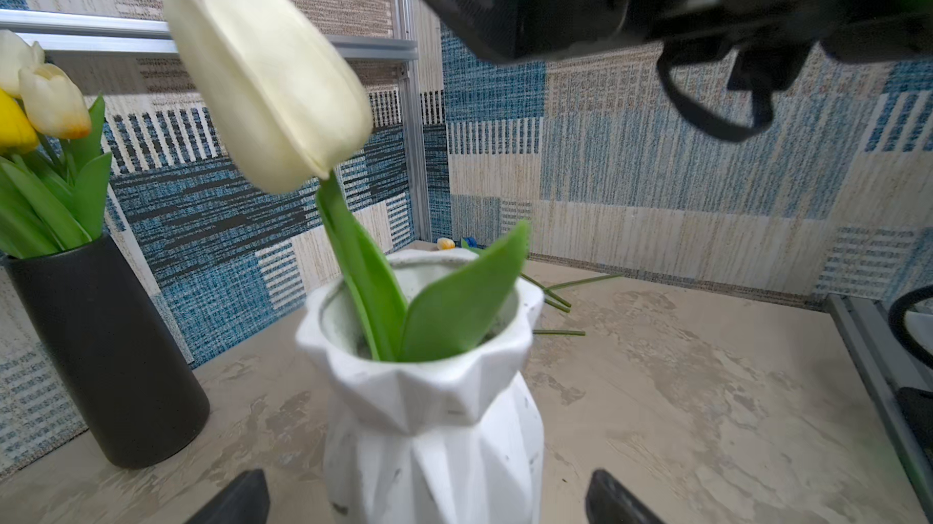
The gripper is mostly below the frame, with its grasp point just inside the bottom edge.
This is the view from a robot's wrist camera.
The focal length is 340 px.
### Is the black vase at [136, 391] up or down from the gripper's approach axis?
down

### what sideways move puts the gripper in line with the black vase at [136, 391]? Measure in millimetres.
272 millimetres left

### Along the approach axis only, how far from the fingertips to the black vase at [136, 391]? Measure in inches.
7.8 inches

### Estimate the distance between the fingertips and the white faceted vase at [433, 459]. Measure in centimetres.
1.2 centimetres

